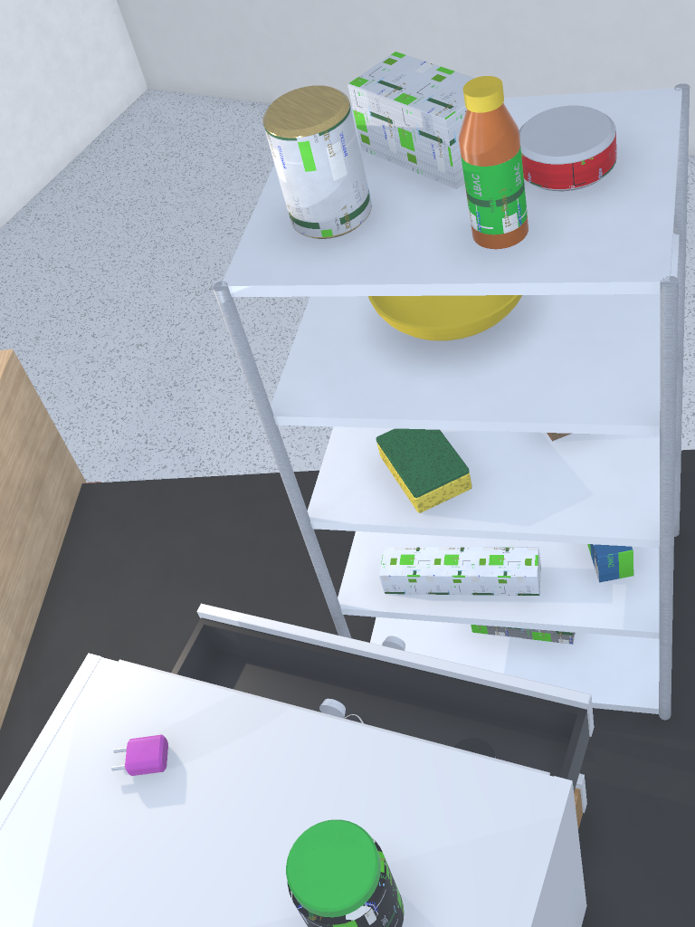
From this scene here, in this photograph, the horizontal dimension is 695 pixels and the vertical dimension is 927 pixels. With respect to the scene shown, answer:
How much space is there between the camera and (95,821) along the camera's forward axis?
3.570 feet

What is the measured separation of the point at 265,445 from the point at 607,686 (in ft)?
5.713

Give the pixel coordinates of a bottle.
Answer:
(492, 167)

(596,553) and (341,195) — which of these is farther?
(596,553)

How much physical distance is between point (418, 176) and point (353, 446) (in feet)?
1.142

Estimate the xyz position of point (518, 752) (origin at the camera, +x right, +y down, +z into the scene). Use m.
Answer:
(0.186, 0.314, 1.246)

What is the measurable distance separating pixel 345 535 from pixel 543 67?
2.373 meters

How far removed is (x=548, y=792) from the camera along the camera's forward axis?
1019 mm

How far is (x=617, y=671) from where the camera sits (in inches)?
55.07

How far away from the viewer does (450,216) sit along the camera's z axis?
3.258 ft

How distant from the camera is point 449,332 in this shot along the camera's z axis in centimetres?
107.7

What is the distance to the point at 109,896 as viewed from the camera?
3.395 feet

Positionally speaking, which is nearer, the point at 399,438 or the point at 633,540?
the point at 633,540

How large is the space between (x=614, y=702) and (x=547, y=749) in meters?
0.167

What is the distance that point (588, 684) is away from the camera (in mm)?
1394

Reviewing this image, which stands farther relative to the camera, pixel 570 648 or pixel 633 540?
pixel 570 648

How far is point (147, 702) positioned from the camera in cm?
116.7

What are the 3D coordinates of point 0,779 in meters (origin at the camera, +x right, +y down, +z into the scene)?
(-0.449, 0.409, 1.483)

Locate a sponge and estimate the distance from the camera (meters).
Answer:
[423, 465], 1.203 meters
